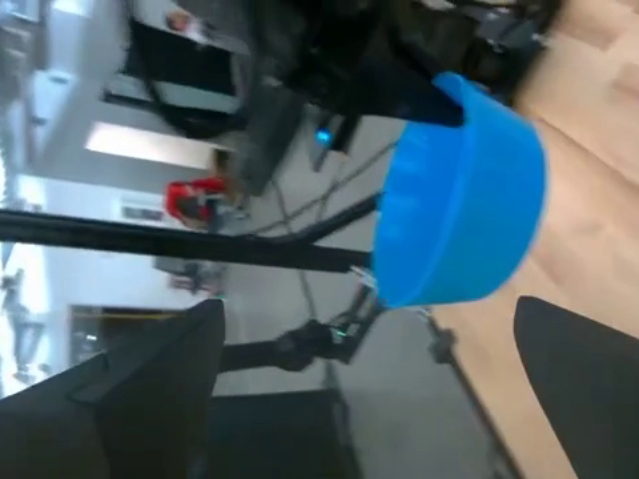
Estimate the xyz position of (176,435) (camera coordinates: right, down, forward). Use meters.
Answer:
(-0.027, 0.037, 0.081)

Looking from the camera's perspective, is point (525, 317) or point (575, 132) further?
point (575, 132)

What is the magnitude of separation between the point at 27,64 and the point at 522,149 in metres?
6.10

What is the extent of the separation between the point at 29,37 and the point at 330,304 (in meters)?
4.65

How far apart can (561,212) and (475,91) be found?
1.246ft

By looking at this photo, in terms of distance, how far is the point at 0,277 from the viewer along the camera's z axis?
4.95m

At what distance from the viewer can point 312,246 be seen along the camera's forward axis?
70.2 centimetres

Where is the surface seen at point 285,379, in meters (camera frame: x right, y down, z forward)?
(-0.267, 1.115, 3.405)

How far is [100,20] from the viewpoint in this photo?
4.99 metres

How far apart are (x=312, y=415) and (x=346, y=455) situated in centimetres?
31.4

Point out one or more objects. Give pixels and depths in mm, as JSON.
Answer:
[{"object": "carried bowl", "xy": [462, 193], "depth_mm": 165}]

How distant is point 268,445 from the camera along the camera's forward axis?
2.22 metres

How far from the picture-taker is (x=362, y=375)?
2.54 metres

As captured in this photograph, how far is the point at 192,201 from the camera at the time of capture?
18.128 feet

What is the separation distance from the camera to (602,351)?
0.07 m

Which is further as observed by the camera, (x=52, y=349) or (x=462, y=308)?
(x=52, y=349)

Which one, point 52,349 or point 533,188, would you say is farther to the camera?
point 52,349

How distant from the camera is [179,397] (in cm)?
8.0
